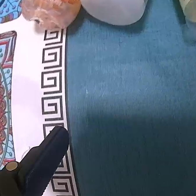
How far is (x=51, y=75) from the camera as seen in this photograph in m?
0.17

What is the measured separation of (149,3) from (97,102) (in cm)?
11.8

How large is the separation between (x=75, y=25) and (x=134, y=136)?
12.2 centimetres

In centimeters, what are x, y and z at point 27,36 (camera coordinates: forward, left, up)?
(18.0, 8.2, 6.3)

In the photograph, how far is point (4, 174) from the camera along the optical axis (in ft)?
0.23

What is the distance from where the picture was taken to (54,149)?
100 mm

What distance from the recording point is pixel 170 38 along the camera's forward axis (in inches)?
6.25

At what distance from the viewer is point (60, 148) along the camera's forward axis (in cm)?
10.5

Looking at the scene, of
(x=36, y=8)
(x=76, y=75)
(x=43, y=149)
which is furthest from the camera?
(x=76, y=75)

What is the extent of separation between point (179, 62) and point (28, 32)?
0.535ft

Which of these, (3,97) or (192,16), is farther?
(3,97)

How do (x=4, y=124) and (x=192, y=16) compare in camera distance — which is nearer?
(x=192, y=16)

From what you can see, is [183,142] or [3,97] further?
[3,97]

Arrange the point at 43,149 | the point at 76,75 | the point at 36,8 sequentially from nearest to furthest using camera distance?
the point at 43,149 → the point at 36,8 → the point at 76,75

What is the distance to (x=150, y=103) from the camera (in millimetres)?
152

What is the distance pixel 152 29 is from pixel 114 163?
5.18 inches

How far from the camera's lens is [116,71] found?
16.1 centimetres

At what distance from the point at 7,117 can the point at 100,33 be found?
0.421 ft

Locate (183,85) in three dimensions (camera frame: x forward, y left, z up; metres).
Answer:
(0.150, -0.078, 0.011)

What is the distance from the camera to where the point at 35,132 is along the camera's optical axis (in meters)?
0.16

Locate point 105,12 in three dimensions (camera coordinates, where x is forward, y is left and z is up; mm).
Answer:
(145, -4, 74)

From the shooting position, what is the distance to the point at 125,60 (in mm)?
161

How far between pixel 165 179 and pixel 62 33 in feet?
0.56
